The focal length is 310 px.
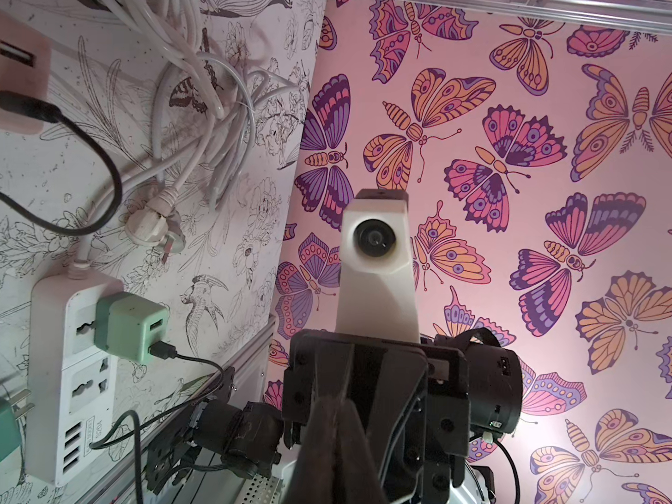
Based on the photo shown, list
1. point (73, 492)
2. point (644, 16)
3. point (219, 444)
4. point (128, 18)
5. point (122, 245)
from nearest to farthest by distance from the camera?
1. point (128, 18)
2. point (122, 245)
3. point (73, 492)
4. point (219, 444)
5. point (644, 16)

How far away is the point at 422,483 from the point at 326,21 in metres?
0.768

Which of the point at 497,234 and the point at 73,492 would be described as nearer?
the point at 73,492

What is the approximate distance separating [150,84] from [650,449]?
3.470 ft

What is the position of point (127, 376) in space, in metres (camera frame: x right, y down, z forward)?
(-0.225, 0.125, 0.339)

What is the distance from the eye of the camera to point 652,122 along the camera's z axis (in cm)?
57.1

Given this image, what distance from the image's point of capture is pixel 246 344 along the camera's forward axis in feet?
2.134

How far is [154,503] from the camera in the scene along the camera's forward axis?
0.440 metres

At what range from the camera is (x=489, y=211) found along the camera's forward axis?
65.4 cm

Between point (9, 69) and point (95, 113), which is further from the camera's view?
point (95, 113)

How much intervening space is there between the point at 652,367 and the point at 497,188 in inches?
18.25

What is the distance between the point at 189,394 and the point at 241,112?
0.388 metres

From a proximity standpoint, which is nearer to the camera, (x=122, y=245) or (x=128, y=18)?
(x=128, y=18)

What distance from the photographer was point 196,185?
37.0cm

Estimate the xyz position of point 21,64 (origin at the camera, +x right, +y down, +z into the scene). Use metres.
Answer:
(-0.130, -0.073, 0.126)

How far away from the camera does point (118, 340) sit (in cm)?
24.1

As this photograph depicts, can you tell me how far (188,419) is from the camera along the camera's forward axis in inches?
18.36

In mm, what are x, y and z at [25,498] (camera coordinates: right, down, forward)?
(-256, 190, 261)

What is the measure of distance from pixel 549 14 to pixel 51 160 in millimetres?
772

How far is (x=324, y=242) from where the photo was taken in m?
0.740

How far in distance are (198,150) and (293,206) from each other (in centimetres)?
42.3

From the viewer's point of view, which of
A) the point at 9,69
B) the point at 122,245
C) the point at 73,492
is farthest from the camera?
the point at 73,492

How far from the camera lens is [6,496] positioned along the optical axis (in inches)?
9.67
